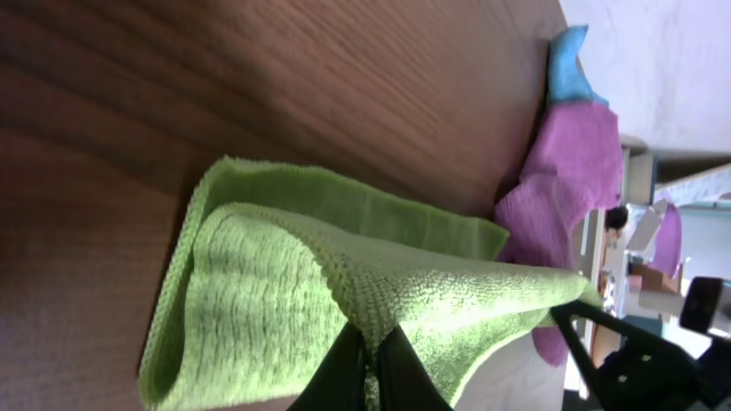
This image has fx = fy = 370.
Prompt: In three-dimensional space, how far apart are the spot at 145,276 and the spot at 370,208? No need to be exact. Say it as you would aloud.
Response: twelve centimetres

Prompt: What depth does the camera see the spot at 191,35 at? No need to be exact. Say it as you would aloud.
Response: thirteen centimetres

Prompt: What is the true 3D distance from the spot at 495,119 to the spot at 451,202? No need to be exact. Say it as you would aloud.
Response: twelve centimetres

Prompt: Which is closest to the camera between the spot at 390,368 and the spot at 451,202?
Response: the spot at 390,368

Prompt: So how far away from us is the spot at 145,276 in this picture? No need to be exact. Say it as you would aloud.
Response: twelve centimetres

Prompt: How far does the camera sit from the spot at 633,164? No need to be exact. Say it as you would aloud.
Response: one hundred seventeen centimetres

Prompt: Range to the spot at 370,208? No need to be exact. Say it as you would aloud.
Response: twenty-one centimetres

